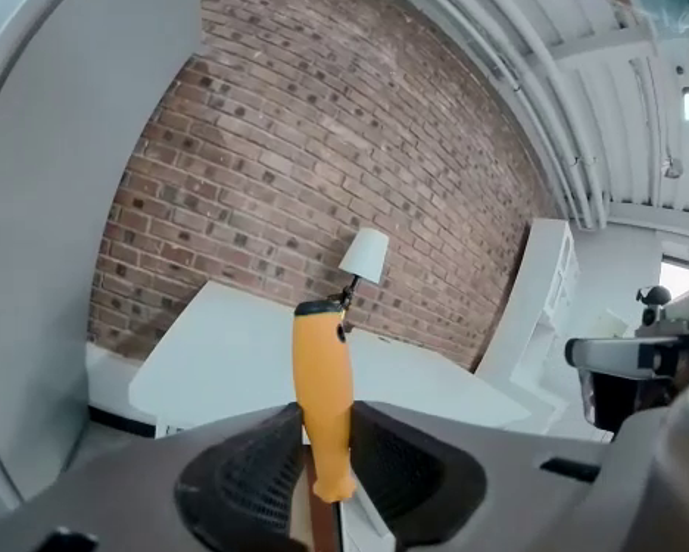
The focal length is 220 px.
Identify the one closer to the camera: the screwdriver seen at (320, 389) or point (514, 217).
screwdriver seen at (320, 389)
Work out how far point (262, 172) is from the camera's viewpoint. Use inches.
27.5
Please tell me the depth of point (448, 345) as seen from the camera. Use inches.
51.8
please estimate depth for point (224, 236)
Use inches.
26.8
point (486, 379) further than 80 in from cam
No.
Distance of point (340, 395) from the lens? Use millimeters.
92
